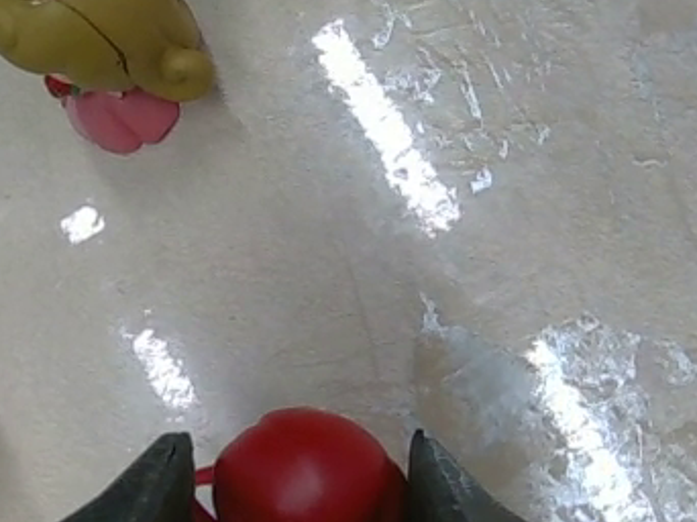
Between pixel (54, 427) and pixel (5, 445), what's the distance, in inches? 0.5 inches.
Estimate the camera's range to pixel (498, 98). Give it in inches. 7.1 inches.
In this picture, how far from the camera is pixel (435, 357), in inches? 6.7 inches.
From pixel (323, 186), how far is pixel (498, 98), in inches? 1.7 inches.
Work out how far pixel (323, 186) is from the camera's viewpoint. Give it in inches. 7.1 inches.
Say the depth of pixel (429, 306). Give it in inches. 6.8 inches.
